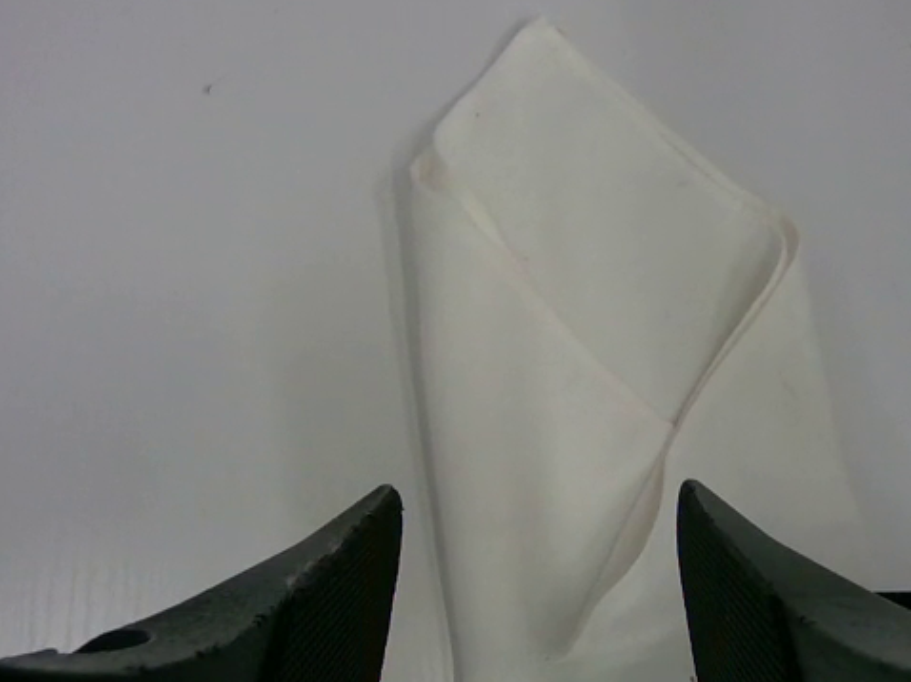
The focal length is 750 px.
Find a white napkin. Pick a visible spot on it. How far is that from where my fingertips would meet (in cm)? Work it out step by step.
Where the fingertips would meet: pixel (531, 499), depth ≈ 14.9 cm
White napkin: pixel (616, 343), depth ≈ 39.1 cm
Forward = object depth - fingertip depth = 39.1 - 14.9 = 24.2 cm
Right of the fingertips ≈ 4.1 cm
Down from the fingertips ≈ -5.1 cm
Straight-line distance = √(forward² + right² + down²) = √(24.2² + 4.1² + (-5.1)²) = 25.1 cm
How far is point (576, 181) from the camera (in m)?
0.406
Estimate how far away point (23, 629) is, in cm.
26.6
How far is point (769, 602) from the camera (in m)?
0.090
